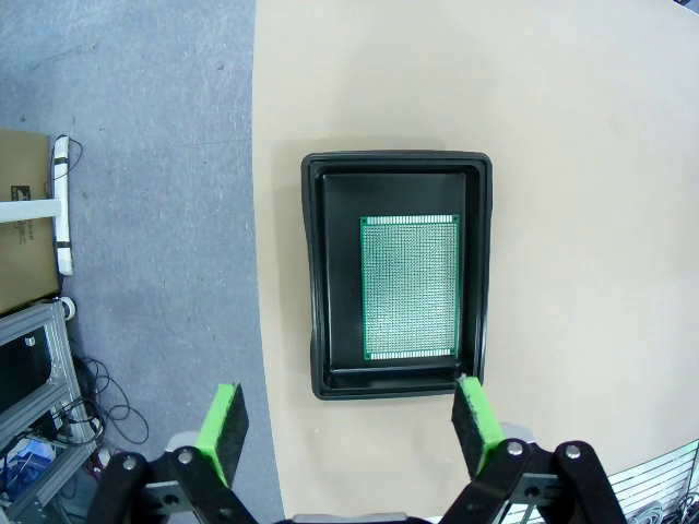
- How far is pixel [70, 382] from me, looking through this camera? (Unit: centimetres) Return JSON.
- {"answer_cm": 112.9}
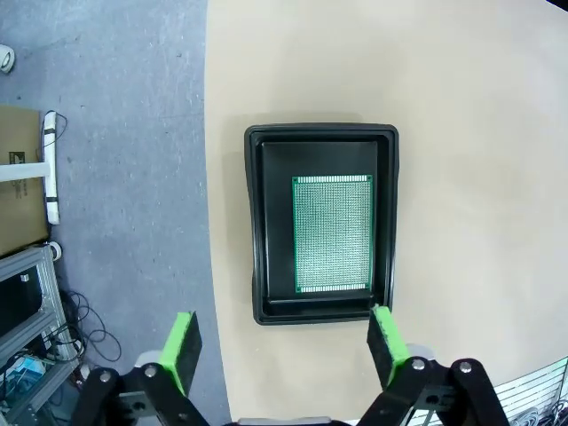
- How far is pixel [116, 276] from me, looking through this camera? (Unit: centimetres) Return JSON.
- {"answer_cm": 124.9}
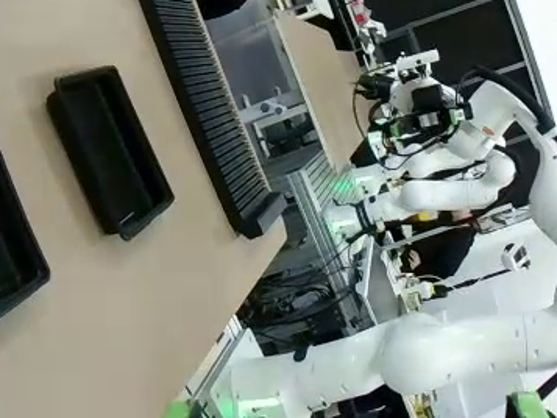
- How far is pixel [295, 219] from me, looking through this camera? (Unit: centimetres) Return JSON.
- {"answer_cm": 209.7}
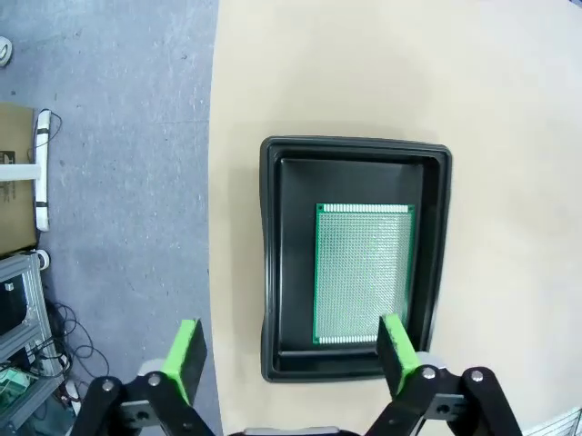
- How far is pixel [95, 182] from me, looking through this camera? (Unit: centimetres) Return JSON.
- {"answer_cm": 110.1}
